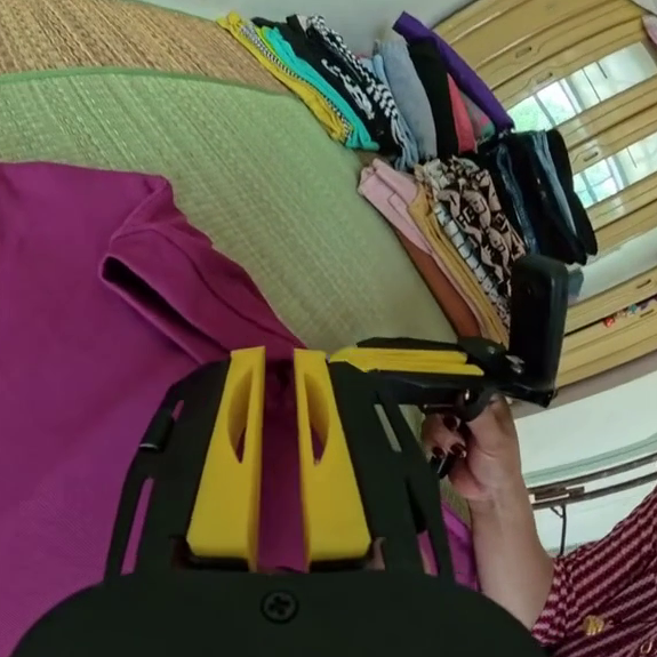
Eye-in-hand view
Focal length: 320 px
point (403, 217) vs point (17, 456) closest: point (17, 456)
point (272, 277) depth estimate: 33.4 cm
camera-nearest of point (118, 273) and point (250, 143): point (118, 273)
